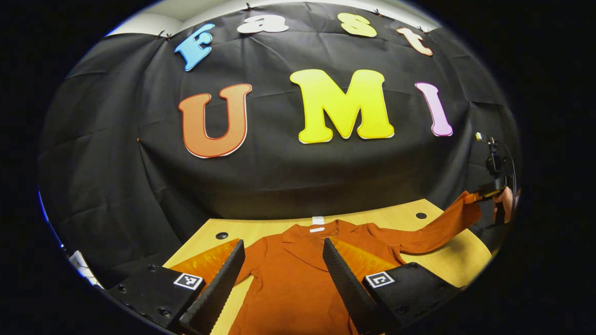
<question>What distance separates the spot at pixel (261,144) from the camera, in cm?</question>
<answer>54.6 centimeters</answer>
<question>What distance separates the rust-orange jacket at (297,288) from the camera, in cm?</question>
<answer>28.2 centimeters</answer>
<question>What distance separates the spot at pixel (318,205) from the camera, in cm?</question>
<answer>63.7 centimeters</answer>
